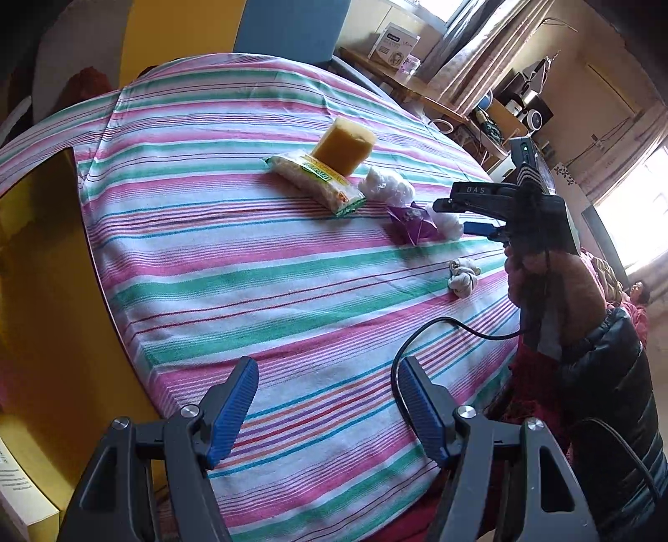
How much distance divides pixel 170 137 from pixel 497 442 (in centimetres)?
37.1

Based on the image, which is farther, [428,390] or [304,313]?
[304,313]

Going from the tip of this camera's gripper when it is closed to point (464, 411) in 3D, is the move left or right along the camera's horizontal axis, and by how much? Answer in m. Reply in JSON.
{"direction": "right", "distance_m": 0.048}

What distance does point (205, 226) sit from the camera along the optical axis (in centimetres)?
19.2

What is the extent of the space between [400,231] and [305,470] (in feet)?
0.829

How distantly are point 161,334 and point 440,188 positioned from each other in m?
0.452

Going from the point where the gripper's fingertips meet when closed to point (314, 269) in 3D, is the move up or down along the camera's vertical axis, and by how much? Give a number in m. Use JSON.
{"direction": "up", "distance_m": 0.053}

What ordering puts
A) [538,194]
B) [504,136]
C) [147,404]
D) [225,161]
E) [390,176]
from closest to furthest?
1. [147,404]
2. [538,194]
3. [225,161]
4. [390,176]
5. [504,136]

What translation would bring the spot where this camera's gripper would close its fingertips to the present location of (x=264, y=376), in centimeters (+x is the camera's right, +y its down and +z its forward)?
(-4.2, 2.1, 2.8)

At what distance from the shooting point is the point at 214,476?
0.376 ft

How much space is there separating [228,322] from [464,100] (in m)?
1.794

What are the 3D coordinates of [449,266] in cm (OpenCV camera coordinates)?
(15.2, -3.1, 29.7)

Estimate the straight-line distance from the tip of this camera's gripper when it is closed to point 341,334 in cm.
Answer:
6.7

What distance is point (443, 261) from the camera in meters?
0.297

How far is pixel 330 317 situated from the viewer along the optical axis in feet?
0.658

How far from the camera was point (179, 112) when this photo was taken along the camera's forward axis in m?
0.242

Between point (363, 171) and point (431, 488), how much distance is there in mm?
378

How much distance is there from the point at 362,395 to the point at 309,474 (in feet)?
0.232

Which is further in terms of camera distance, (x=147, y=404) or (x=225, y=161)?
(x=225, y=161)

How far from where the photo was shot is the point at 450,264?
0.295 metres

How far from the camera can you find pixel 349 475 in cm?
14.8

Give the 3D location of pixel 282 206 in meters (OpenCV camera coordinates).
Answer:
(-0.045, -0.081, 0.235)

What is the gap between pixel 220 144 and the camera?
0.243 metres

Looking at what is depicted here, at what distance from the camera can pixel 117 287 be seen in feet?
0.451

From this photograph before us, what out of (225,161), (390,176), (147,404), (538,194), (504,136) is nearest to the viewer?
(147,404)

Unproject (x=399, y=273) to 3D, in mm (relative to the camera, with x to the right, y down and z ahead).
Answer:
(72, -18, 255)

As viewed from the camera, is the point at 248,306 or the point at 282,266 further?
the point at 282,266
